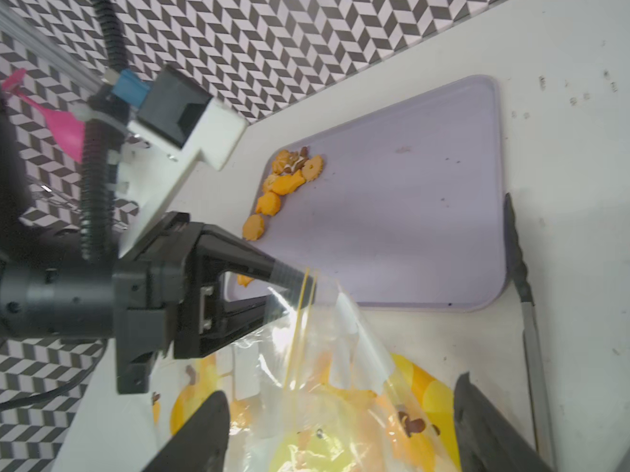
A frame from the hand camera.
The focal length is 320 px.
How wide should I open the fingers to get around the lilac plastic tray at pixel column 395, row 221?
27.6 centimetres
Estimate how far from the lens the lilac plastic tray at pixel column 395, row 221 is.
34.9 centimetres
